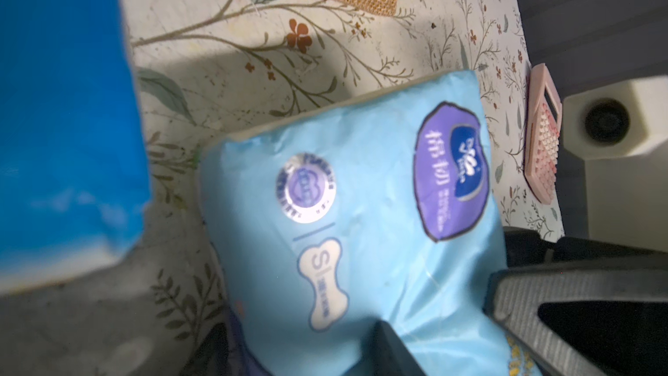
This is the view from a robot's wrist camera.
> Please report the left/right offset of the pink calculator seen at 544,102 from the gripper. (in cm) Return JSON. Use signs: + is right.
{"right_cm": 30.6}
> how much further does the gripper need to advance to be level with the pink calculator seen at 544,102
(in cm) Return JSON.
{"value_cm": 29.8}
